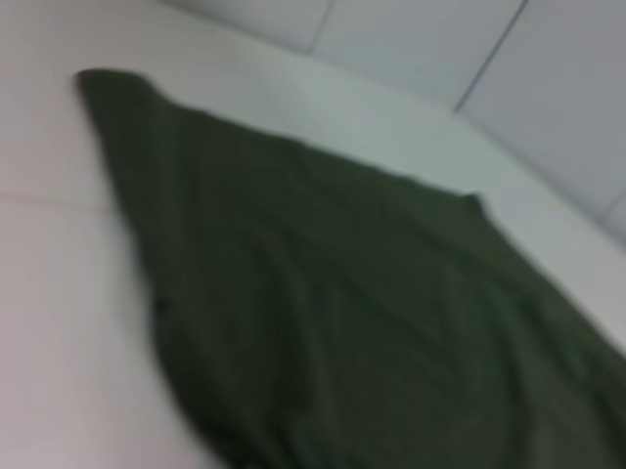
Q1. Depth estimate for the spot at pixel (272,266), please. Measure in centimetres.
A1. 42.2

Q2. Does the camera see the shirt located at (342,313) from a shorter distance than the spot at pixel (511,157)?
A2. Yes

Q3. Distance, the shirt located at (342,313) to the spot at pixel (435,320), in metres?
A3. 0.095

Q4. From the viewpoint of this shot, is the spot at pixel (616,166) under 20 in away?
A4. No

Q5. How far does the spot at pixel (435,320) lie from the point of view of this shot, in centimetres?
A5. 47.4

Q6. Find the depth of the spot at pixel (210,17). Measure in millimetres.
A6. 936

